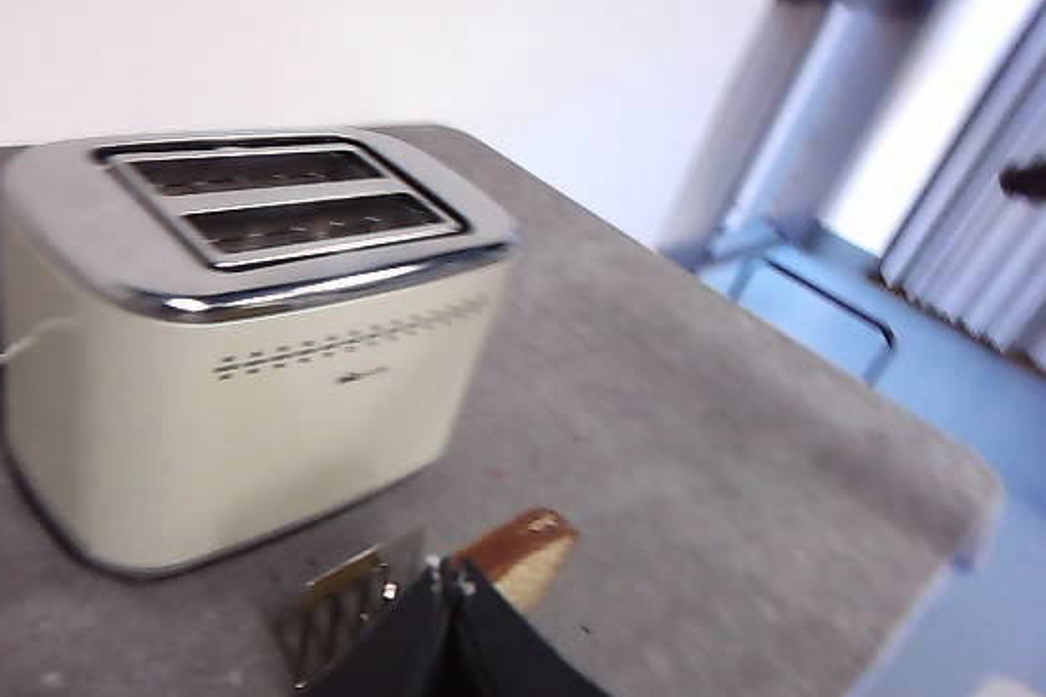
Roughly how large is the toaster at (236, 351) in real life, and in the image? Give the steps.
Real size: about 24.7 cm
Edge pixels: (8, 359), (482, 344)
Apparent size = sqrt((482 - 8)^2 + (359 - 344)^2) = 474 px
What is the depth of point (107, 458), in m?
0.390
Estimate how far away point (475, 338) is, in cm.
49.8
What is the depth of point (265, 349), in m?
0.377
